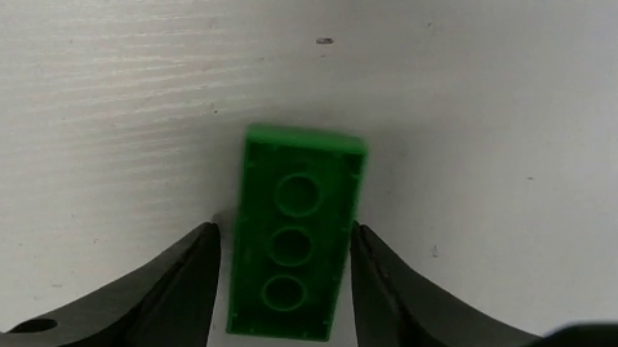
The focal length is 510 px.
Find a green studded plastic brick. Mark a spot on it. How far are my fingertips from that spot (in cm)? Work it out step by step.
Where the fingertips would meet: at (284, 236), depth ~ 14.9 cm
Green studded plastic brick: at (301, 173), depth ~ 13.2 cm
Forward = object depth - fingertip depth = 13.2 - 14.9 = -1.7 cm
Right of the fingertips ~ 0.5 cm
Down from the fingertips ~ -1.8 cm
Total distance = sqrt(forward**2 + right**2 + down**2) = sqrt((-1.7)**2 + 0.5**2 + (-1.8)**2) = 2.5 cm
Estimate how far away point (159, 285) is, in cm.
9.7
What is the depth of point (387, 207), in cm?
15.2
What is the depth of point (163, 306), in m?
0.091
